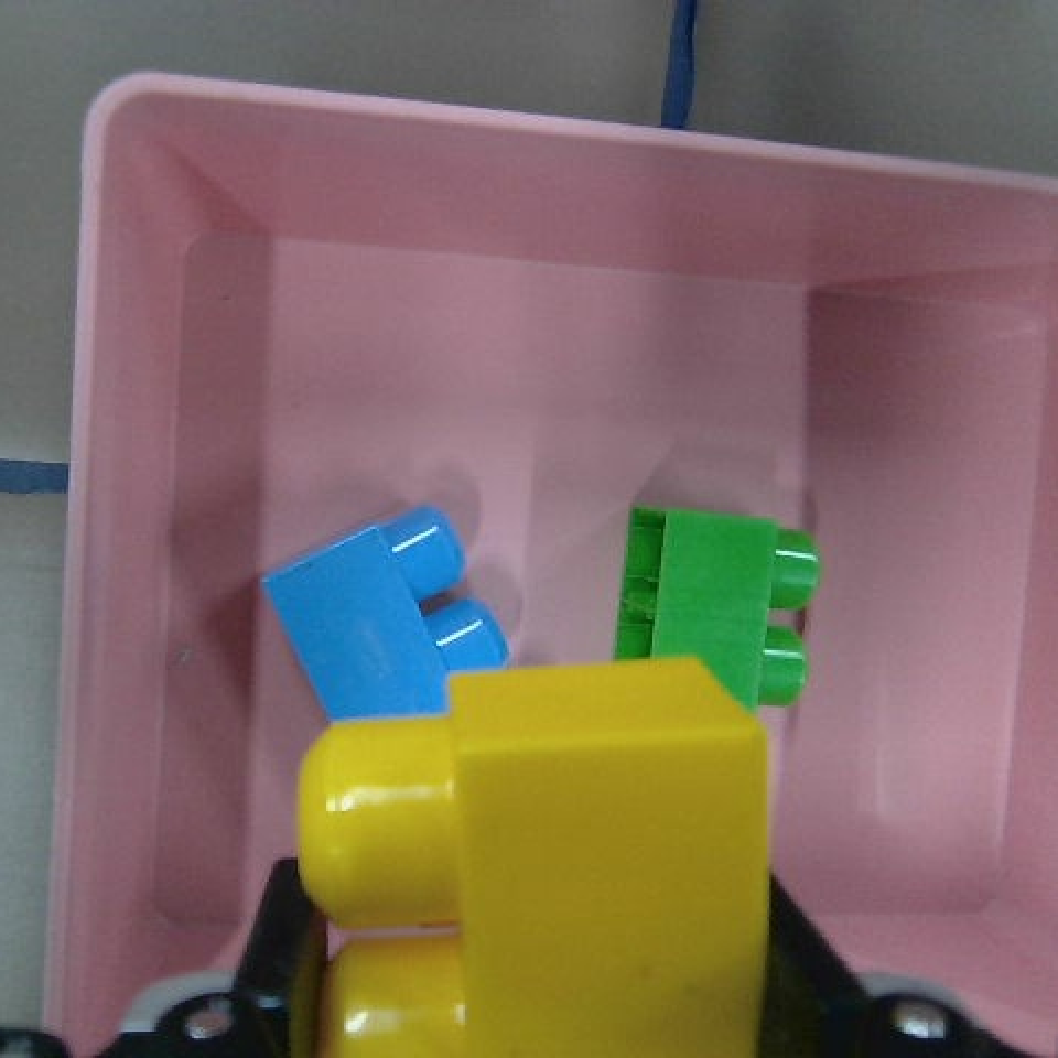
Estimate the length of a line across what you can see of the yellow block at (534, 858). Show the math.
Actual span: about 5.7 cm
Edge pixels: (303, 858), (765, 858)
Span in the image = 765 - 303 = 462 px
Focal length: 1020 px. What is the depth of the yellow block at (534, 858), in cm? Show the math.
Distance from the camera = focal length * actual span / span in the image = 1020 * 5.7 / 462 = 12.6 cm
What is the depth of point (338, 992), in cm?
13.1
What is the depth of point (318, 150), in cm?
25.0
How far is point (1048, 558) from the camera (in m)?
0.36
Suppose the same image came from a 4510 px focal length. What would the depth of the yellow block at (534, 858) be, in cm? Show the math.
Distance from the camera = focal length * actual span / span in the image = 4510 * 5.7 / 462 = 55.6 cm
